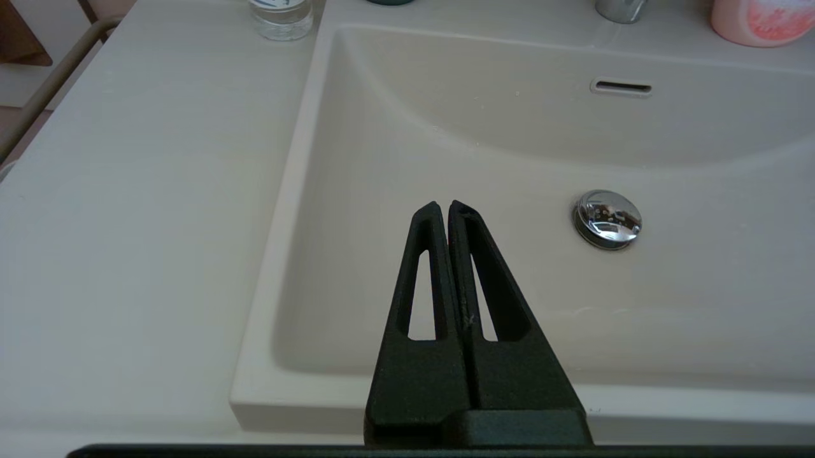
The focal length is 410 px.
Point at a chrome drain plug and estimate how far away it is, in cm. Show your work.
Pixel: (608, 219)
Endpoints: (576, 200), (635, 239)
Span in pixels = sqrt((635 - 576)^2 + (239 - 200)^2) = 71 px
Actual span ≈ 7.0 cm
Depth = focal length * actual span / span in pixels = 410 * 7.0 / 71 = 40.4 cm
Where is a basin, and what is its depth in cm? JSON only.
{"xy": [510, 147], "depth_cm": 46.3}
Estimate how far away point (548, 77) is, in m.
0.414
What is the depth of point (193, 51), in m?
0.419
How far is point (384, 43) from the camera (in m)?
0.392
